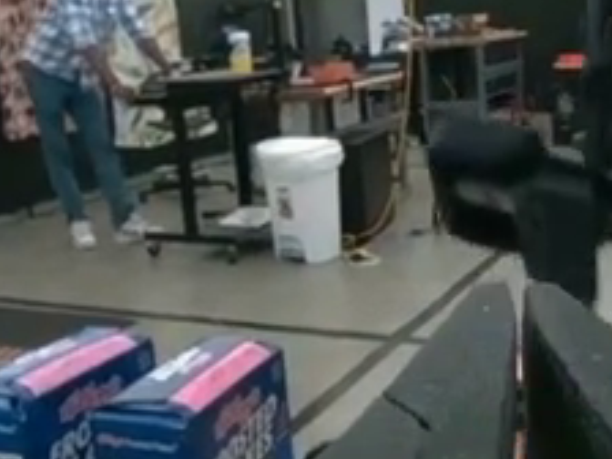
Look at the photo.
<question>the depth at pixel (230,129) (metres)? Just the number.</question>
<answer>5.07</answer>
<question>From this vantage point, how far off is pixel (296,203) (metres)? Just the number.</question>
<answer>4.57</answer>
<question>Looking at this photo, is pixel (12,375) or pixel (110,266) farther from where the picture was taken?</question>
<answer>pixel (110,266)</answer>
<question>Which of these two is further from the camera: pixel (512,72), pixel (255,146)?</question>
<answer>pixel (512,72)</answer>
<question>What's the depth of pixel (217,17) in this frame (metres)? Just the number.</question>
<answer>4.81</answer>
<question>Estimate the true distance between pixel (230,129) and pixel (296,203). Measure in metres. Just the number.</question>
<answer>0.75</answer>
